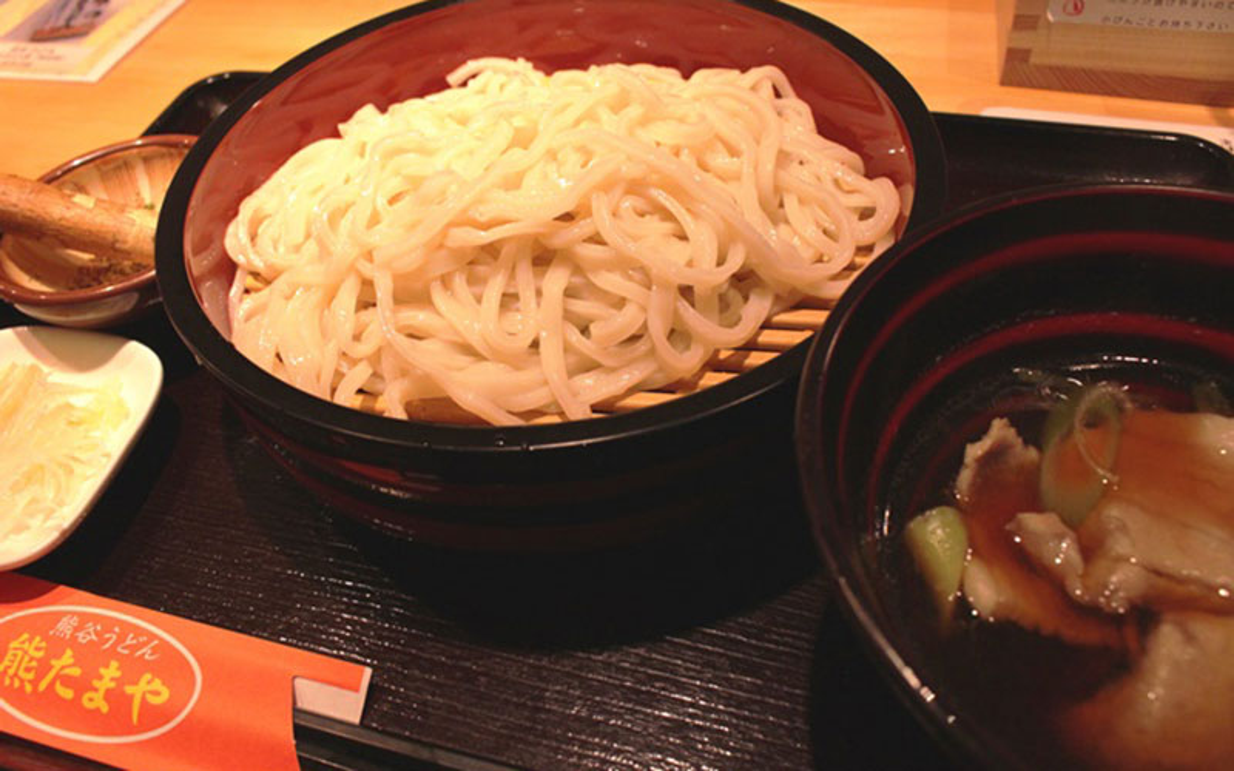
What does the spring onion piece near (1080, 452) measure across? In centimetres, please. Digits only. 1.6
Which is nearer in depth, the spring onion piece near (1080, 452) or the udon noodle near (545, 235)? spring onion piece
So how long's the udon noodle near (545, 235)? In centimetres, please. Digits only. 18.6
